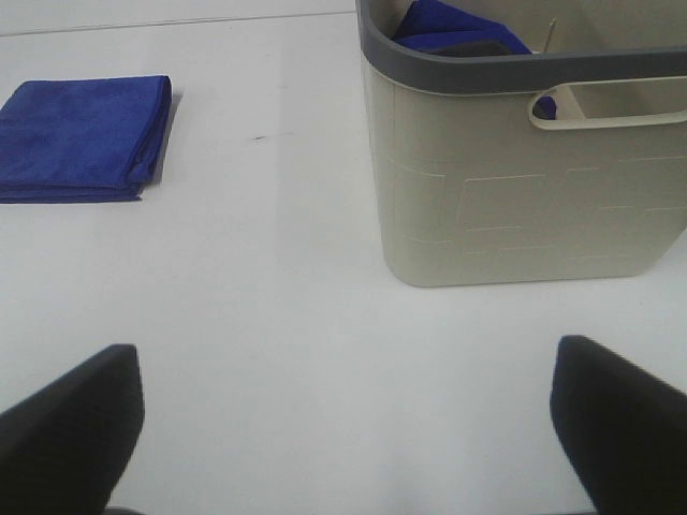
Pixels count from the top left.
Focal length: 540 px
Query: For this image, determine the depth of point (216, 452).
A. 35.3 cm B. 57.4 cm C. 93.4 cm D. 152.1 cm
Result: A
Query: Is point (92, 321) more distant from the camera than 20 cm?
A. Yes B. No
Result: A
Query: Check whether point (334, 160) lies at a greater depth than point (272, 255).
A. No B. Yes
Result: B
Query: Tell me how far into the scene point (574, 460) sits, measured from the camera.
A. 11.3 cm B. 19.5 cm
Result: A
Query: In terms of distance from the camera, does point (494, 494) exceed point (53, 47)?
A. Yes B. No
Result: B
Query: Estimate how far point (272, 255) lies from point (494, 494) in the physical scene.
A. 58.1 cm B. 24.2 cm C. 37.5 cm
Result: B
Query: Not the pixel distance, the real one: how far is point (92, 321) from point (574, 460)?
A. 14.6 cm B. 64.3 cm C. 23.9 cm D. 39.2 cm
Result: D
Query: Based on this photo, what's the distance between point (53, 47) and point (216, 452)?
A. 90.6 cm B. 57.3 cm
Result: B
